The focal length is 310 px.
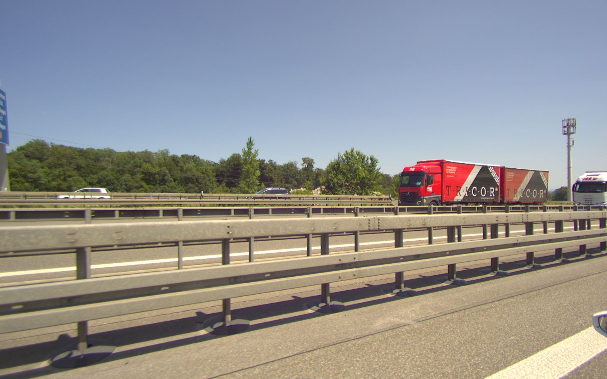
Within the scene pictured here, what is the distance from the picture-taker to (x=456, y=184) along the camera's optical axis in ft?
82.7

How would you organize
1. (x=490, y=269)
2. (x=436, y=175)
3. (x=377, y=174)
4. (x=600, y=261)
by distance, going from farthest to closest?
(x=377, y=174) > (x=436, y=175) > (x=600, y=261) > (x=490, y=269)

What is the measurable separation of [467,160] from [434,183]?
4.43 meters

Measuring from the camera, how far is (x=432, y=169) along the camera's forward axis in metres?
24.1

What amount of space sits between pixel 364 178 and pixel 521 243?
1658 inches

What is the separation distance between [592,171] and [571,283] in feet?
119

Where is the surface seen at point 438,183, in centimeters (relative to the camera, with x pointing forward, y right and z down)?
(2421, 1034, -66)

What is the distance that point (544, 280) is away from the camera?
17.8 feet

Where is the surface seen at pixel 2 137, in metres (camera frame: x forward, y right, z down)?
(27.81, -27.13, -4.62)

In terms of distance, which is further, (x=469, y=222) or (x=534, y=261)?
(x=534, y=261)

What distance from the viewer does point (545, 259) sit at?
714cm

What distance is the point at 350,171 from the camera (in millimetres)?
47333

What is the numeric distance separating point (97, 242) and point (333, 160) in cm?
4457

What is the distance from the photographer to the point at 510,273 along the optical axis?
5846 millimetres

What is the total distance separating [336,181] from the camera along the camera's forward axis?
4638 centimetres

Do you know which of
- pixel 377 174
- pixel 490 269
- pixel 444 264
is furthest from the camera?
pixel 377 174

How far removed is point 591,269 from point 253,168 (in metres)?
73.4

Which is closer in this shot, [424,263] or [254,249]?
[424,263]

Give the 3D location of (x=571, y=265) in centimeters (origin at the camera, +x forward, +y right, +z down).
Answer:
(662, 565, 150)

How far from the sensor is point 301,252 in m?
7.84

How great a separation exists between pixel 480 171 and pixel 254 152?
5801cm

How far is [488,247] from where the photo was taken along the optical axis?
5360 millimetres

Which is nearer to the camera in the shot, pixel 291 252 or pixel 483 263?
pixel 483 263
